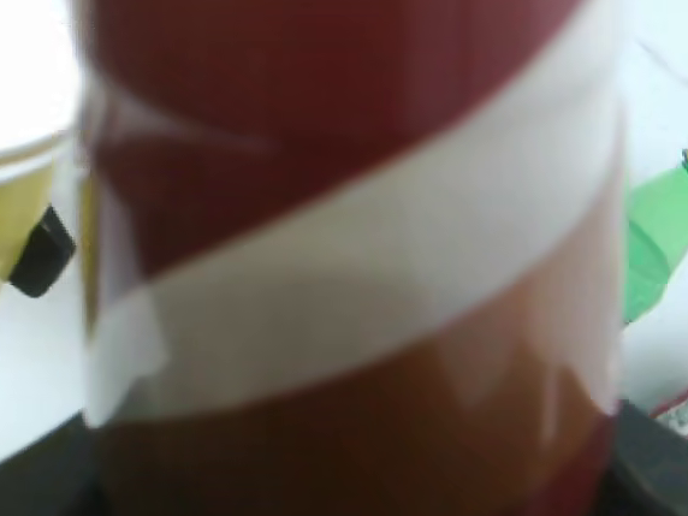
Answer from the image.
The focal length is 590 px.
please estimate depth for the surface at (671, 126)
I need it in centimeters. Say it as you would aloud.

Thirty-four centimetres.

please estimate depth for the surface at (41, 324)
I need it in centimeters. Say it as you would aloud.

Thirty centimetres.

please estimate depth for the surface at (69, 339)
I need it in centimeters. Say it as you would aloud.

Thirty centimetres.

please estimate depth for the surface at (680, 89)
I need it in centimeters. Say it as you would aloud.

Thirty-four centimetres.

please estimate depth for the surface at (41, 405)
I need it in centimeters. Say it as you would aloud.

Twenty-seven centimetres.

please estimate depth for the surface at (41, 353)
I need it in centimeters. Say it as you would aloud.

Twenty-nine centimetres.

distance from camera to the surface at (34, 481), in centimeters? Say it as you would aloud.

Seven centimetres.

